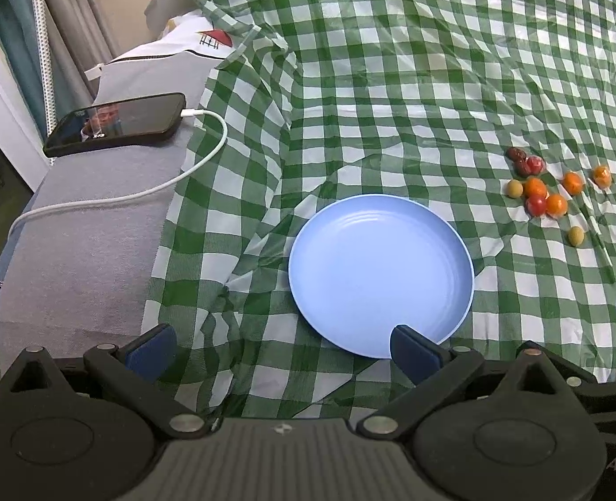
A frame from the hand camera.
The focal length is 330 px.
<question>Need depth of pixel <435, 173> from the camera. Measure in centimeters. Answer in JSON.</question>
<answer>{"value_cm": 44}</answer>
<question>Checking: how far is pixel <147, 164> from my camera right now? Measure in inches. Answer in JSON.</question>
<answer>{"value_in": 11}</answer>
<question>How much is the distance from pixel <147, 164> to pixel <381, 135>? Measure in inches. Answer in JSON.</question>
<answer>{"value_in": 14}</answer>
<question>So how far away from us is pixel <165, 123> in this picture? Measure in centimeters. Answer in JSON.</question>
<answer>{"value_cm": 28}</answer>
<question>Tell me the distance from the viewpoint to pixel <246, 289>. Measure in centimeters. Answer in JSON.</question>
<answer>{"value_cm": 35}</answer>
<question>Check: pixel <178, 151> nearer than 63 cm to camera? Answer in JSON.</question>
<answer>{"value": true}</answer>
